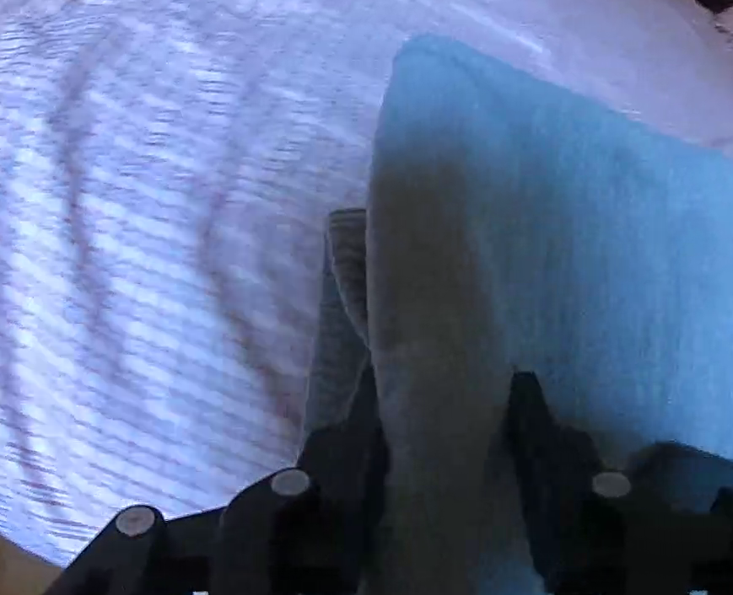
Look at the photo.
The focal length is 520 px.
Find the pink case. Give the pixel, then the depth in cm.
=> This photo doesn't show any pink case.
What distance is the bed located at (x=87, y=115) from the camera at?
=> 19.6 centimetres, roughly.
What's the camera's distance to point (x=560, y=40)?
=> 41.0 centimetres from the camera.
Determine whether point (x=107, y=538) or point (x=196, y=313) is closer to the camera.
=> Looks like point (x=107, y=538).
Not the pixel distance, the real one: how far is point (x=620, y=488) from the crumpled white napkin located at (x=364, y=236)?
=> I can't tell, because I don't see any crumpled white napkin.
